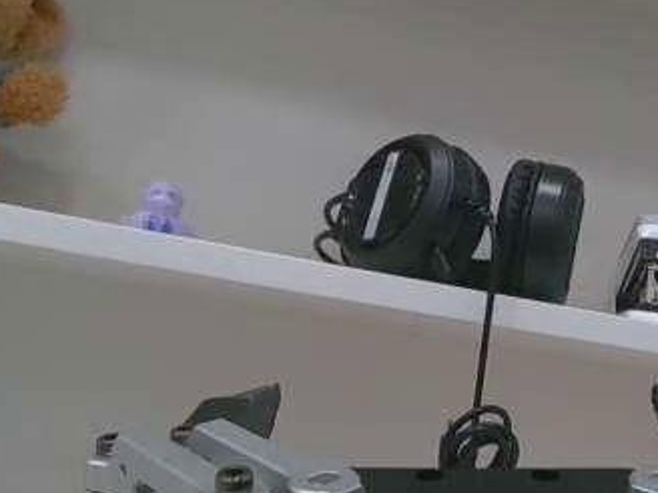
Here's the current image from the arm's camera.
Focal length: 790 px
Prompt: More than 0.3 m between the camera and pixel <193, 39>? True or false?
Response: true

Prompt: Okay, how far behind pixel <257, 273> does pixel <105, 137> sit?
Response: Close to 0.240 m.

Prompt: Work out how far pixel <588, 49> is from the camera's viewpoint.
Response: The camera is 0.722 m from pixel <588, 49>.

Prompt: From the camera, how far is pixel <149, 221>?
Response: Estimated at 0.499 m.

